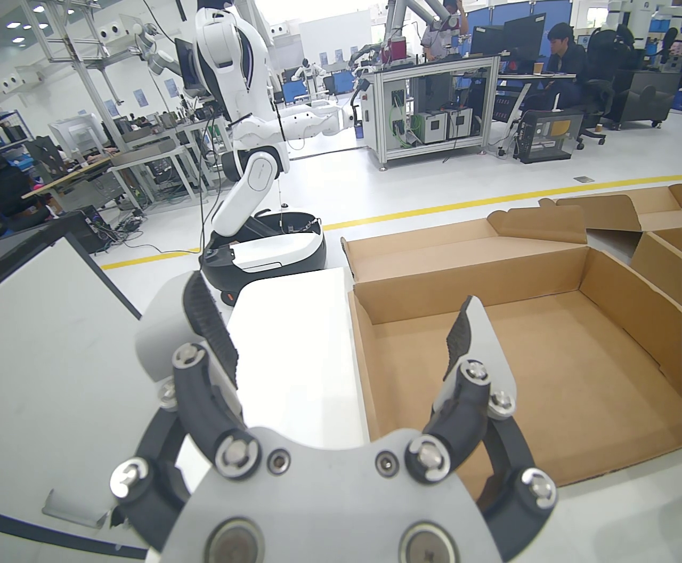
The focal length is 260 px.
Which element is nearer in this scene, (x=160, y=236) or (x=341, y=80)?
(x=160, y=236)

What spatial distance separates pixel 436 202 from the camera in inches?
81.67

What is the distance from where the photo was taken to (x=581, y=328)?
29.0 centimetres

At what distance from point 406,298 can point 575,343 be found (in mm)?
197

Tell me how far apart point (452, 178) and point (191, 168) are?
302.3cm

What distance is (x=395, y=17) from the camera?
94.20 inches

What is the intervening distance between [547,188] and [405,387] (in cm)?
253.6

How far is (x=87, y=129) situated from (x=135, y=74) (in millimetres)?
1882

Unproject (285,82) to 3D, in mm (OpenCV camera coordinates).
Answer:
(-796, -3422, 4179)

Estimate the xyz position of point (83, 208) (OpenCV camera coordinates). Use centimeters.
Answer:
(-253.3, -78.4, 243.9)

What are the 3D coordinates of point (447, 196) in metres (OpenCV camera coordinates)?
(0.967, -0.746, 2.122)

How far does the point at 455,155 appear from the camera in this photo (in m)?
2.81

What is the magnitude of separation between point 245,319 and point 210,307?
319mm

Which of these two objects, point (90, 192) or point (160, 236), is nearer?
point (160, 236)

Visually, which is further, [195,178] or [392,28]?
[195,178]

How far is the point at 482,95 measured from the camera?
255.1 centimetres

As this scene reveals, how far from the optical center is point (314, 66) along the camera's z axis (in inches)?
162.29

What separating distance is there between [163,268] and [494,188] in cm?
281.9

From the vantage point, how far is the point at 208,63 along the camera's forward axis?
2.629 ft

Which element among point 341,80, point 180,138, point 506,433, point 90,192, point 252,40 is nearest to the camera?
point 506,433

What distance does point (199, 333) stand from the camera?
0.09 meters

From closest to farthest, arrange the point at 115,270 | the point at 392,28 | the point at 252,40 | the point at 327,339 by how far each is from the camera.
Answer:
the point at 327,339 < the point at 252,40 < the point at 115,270 < the point at 392,28

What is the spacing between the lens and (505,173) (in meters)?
2.29
